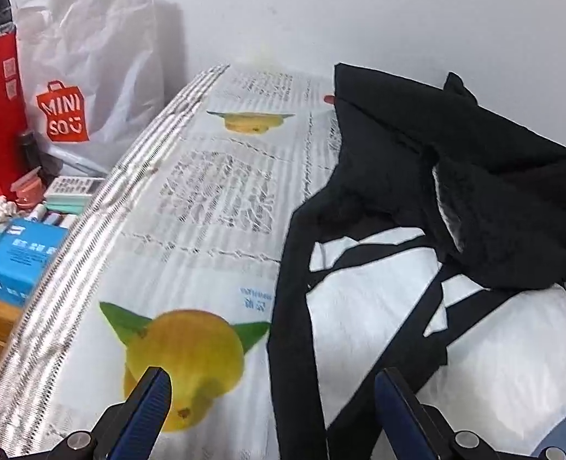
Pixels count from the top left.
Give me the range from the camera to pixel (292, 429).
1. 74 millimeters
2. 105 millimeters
2
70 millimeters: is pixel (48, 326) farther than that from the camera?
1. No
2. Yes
2
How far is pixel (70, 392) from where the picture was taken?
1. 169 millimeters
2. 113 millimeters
2
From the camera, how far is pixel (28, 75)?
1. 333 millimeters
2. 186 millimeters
1
